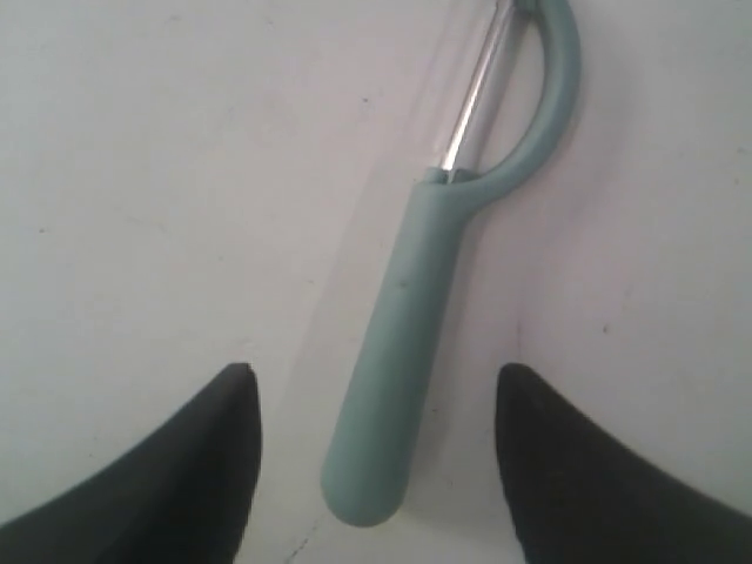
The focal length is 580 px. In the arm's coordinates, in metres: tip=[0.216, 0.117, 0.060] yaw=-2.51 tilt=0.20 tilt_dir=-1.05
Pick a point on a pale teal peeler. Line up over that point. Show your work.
Pale teal peeler: pixel (411, 319)
Going straight down, the gripper lands at: (366, 349)
Offset right in the image ≈ 0.012 m
Offset up in the image ≈ 0.010 m
Image right, in the arm's axes = (cos(yaw), sin(yaw)) = (cos(-2.51), sin(-2.51)) = (-0.807, -0.590)
Image up, in the arm's axes = (-sin(yaw), cos(yaw)) = (0.590, -0.807)
Move = offset right * image right + offset up * image up = 0.012 * (-0.807, -0.590) + 0.010 * (0.590, -0.807) = (-0.004, -0.015) m
New position = tip + move = (0.216, 0.117) + (-0.004, -0.015) = (0.212, 0.102) m
Distance to move = sqrt((-0.004)^2 + (-0.015)^2) = 0.016 m
Lined up to begin with (within 0.02 m)? 0.016 < 0.02, so yes
